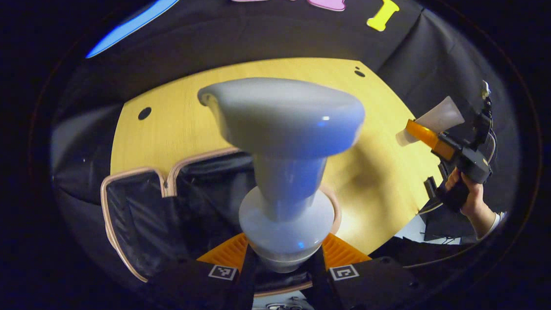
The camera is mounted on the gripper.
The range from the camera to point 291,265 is 9.3 centimeters.
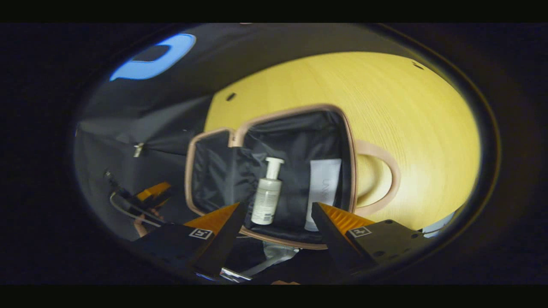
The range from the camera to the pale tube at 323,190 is 22.7 centimeters.
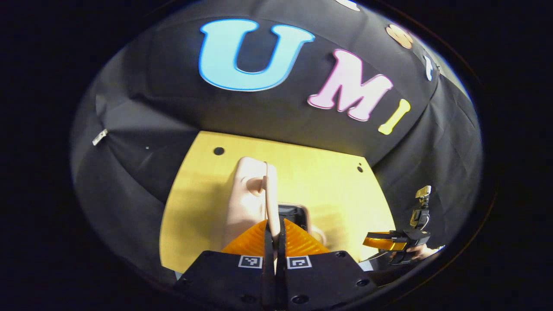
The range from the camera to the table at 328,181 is 68.4 centimeters.
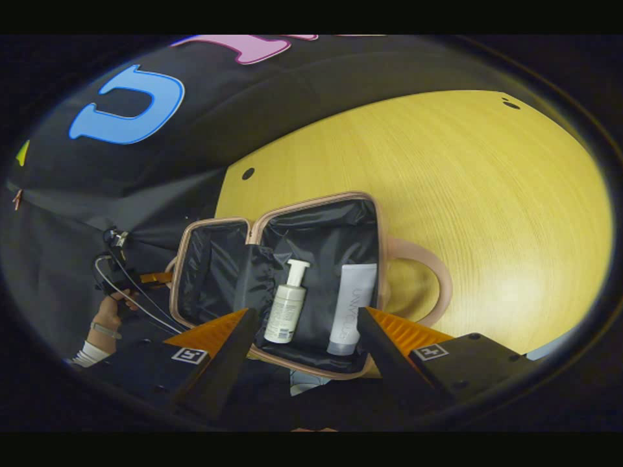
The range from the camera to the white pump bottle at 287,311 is 27.9 centimeters.
